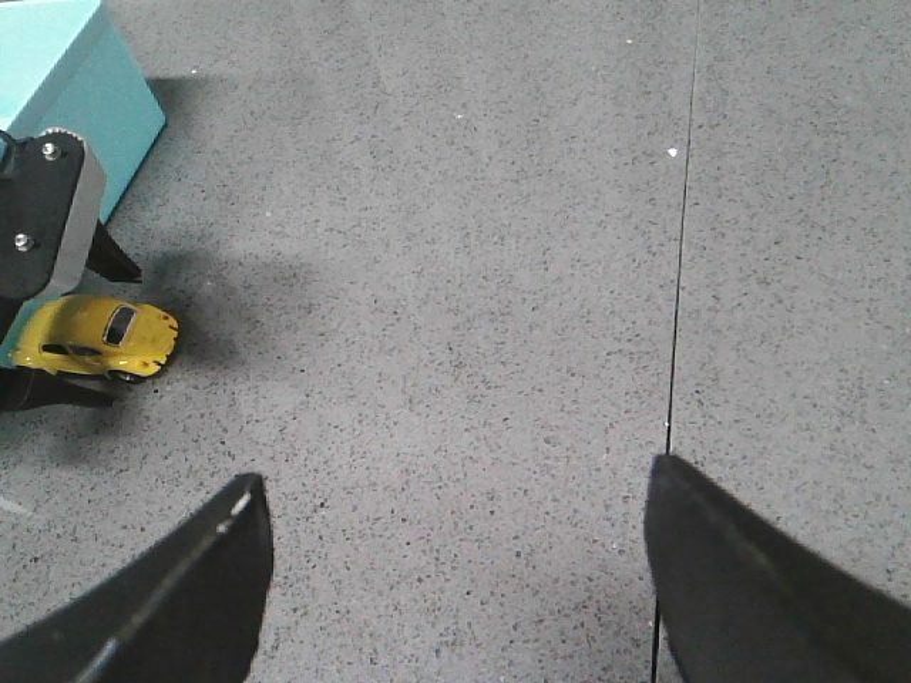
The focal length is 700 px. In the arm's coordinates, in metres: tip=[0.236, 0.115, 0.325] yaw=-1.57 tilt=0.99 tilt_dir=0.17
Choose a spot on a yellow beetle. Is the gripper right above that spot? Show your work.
Yellow beetle: at (80, 333)
Spot straight below the gripper: below the image
Offset right in the image ≈ -0.268 m
Offset up in the image ≈ 0.189 m
Image right, in the arm's axes = (cos(yaw), sin(yaw)) = (cos(-1.57), sin(-1.57)) = (0.001, -1.000)
Image up, in the arm's axes = (-sin(yaw), cos(yaw)) = (1.000, 0.001)
Move = offset right × image right + offset up × image up = -0.268 × (0.001, -1.000) + 0.189 × (1.000, 0.001) = (0.189, 0.268) m
Goal = tip + move = (0.236, 0.115) + (0.189, 0.268) = (0.425, 0.383) m
Length of the move = √(0.189² + 0.268²) = 0.328 m
Lined up (within 0.02 m)? 0.328 ≥ 0.02, so no
